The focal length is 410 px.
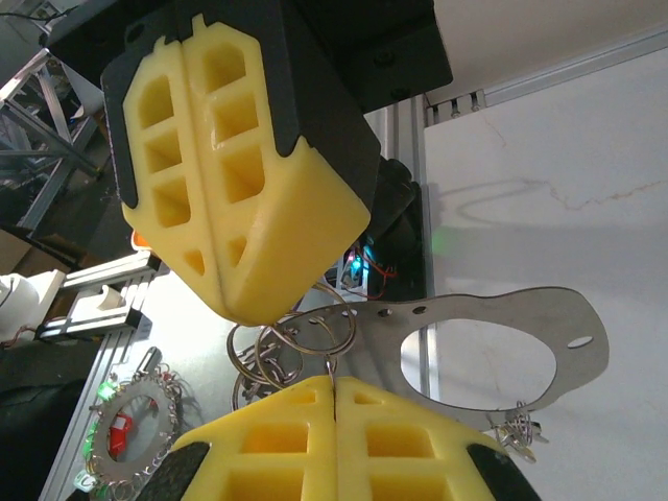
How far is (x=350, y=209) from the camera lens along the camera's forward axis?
0.305 feet

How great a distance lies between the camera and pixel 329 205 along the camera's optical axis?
0.285ft

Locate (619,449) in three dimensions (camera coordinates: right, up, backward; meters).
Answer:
(0.221, -0.153, -0.313)

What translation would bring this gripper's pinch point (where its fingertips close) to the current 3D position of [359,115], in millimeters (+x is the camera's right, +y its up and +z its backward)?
(6, 70, -16)

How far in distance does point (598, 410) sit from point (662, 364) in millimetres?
62

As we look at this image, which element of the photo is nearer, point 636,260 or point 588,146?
point 636,260

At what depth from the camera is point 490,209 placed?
1.585 feet

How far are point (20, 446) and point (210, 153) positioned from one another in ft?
2.757

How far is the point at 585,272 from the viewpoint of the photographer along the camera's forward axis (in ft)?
1.291

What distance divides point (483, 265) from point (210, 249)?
1.349 feet

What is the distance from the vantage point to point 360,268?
1.691 ft

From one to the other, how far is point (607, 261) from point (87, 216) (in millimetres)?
3403

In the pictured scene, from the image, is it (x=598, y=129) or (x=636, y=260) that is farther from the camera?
(x=598, y=129)

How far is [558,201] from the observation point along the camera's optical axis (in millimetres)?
446

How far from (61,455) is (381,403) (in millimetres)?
728

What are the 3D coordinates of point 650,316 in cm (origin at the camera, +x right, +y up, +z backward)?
(27.4, -5.7, -34.8)

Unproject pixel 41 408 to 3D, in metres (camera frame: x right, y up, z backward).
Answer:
(-0.496, -0.270, -0.693)

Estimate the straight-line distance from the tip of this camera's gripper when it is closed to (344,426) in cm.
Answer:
2.5

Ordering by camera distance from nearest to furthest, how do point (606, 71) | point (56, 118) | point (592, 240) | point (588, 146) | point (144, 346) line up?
1. point (592, 240)
2. point (588, 146)
3. point (606, 71)
4. point (144, 346)
5. point (56, 118)

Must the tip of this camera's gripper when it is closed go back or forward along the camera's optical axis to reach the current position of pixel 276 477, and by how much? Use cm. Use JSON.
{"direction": "back", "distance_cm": 3.5}

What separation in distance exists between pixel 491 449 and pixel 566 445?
33.8cm

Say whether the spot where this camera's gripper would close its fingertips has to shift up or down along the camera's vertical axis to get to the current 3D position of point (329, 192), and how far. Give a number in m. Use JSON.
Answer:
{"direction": "up", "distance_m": 0.046}

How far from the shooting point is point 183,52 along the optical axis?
89mm

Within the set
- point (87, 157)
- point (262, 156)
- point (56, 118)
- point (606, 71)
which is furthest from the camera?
point (87, 157)

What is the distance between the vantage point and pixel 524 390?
0.364 meters

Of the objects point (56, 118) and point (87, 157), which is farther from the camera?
point (87, 157)

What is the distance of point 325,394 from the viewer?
81 mm
